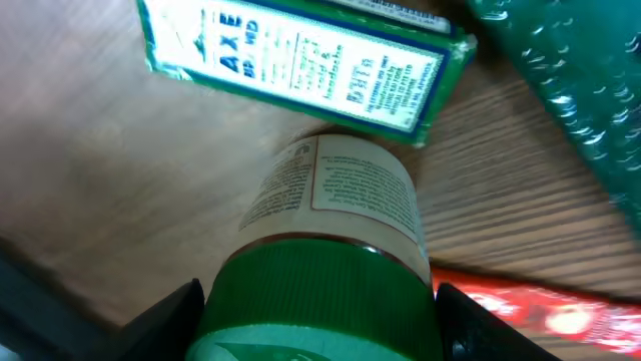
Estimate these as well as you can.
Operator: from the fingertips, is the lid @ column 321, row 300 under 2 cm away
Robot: no
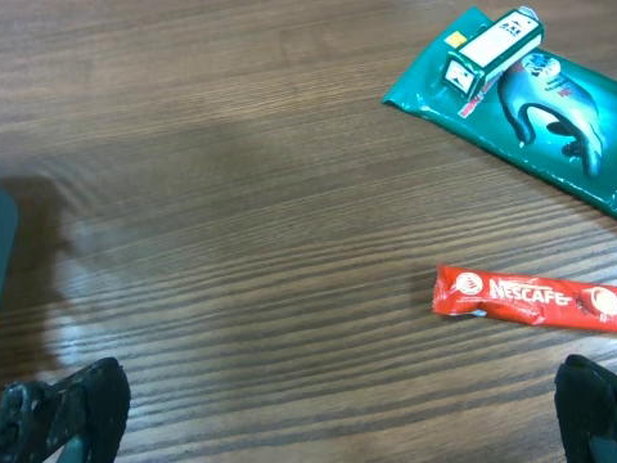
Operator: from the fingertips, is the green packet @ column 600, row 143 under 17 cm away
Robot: no
